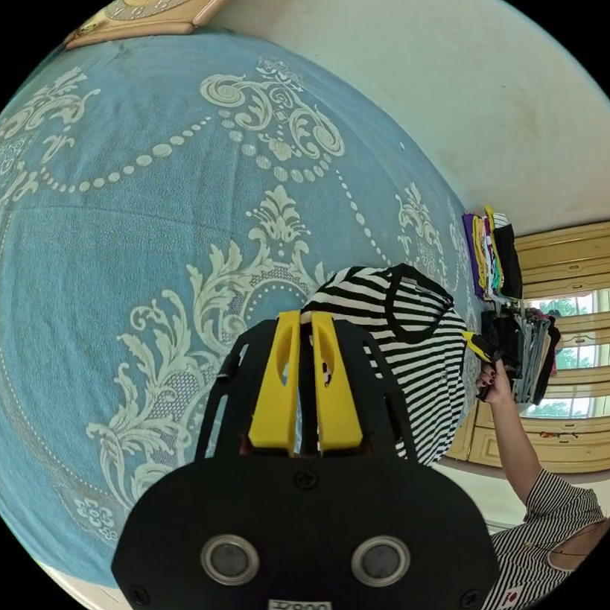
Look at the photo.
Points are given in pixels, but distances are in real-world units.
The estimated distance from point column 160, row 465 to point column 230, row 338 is 111 mm.
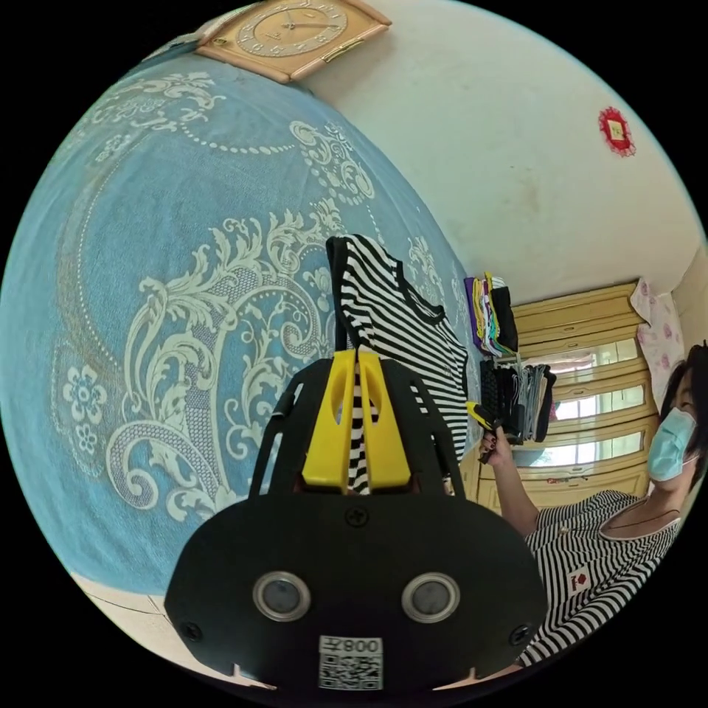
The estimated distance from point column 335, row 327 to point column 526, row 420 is 904 mm.
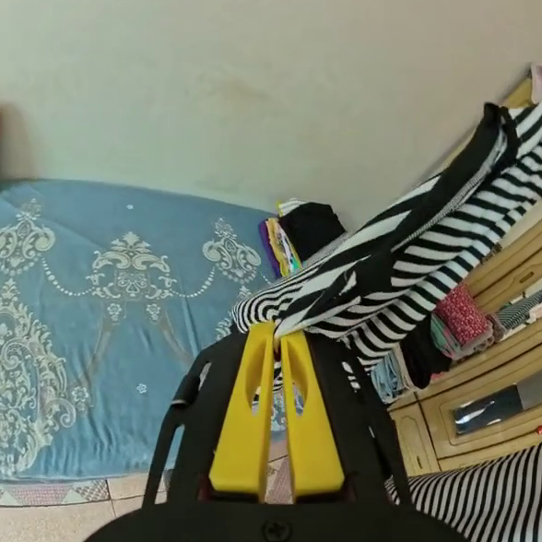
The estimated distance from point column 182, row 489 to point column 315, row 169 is 1125 mm.
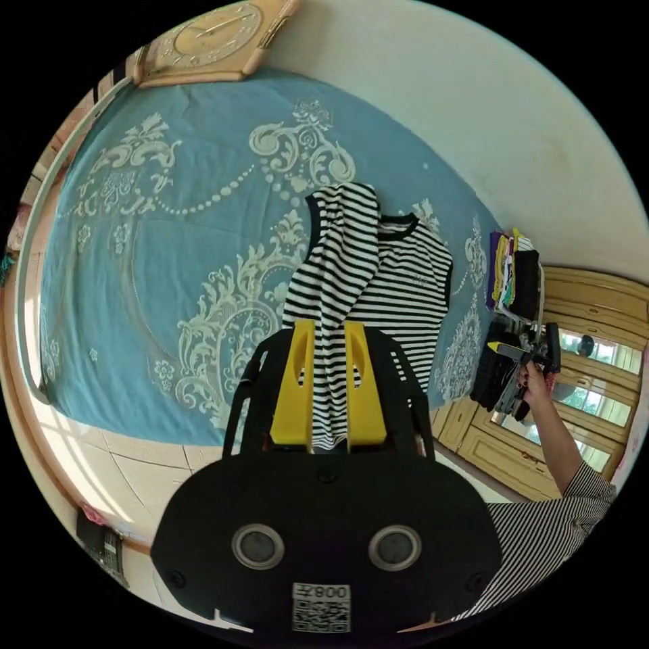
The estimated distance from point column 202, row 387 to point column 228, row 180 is 333 mm.
